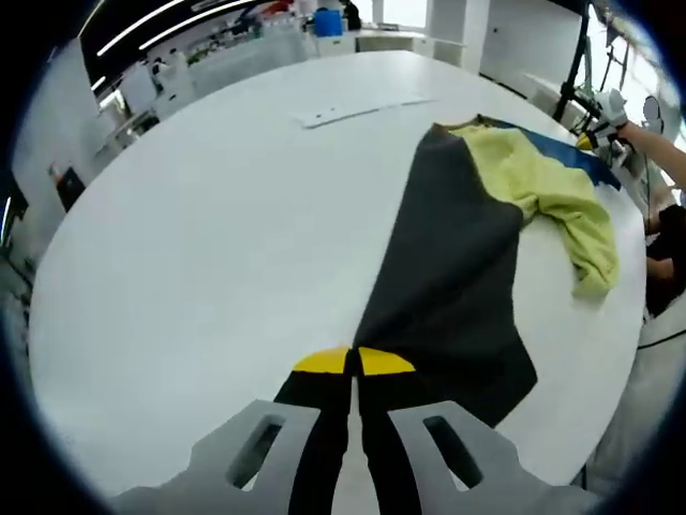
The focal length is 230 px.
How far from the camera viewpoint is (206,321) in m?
0.16

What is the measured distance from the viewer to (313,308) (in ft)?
0.54

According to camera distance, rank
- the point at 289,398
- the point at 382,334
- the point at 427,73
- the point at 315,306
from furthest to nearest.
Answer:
1. the point at 427,73
2. the point at 315,306
3. the point at 382,334
4. the point at 289,398

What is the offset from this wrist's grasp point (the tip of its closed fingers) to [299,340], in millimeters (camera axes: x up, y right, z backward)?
(-12, -35, -28)

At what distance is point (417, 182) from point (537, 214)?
15.7 centimetres

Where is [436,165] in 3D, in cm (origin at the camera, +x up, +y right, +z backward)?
(9.8, 9.5, -22.9)

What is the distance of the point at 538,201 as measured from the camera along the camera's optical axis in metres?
0.19

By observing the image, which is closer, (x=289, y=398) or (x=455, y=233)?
(x=289, y=398)

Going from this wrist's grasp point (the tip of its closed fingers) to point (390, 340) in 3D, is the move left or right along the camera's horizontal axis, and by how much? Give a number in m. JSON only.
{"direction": "right", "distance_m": 0.027}

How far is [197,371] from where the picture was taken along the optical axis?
5.36 inches

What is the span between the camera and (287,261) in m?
0.18

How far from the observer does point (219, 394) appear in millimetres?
128

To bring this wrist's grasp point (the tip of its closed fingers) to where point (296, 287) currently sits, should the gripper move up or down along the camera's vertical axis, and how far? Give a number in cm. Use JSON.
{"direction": "up", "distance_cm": 2.4}

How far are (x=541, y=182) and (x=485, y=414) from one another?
10.10 inches

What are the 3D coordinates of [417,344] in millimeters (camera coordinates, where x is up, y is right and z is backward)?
(-59, 42, -135)

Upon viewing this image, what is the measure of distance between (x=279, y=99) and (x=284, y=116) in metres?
0.11

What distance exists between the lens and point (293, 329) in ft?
0.51

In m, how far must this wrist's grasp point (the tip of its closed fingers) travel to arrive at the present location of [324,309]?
0.04

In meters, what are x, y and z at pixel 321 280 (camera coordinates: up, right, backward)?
(-0.021, -0.024, -0.176)

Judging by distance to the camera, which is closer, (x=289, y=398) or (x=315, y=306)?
(x=289, y=398)

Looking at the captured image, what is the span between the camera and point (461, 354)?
0.424 ft

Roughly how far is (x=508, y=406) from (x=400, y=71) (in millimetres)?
738

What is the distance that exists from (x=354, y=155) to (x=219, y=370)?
263 millimetres

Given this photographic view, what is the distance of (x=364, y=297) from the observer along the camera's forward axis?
0.17 meters

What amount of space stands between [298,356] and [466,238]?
160 millimetres

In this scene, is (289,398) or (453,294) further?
(453,294)

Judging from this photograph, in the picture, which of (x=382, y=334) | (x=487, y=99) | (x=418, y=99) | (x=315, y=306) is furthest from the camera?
(x=487, y=99)
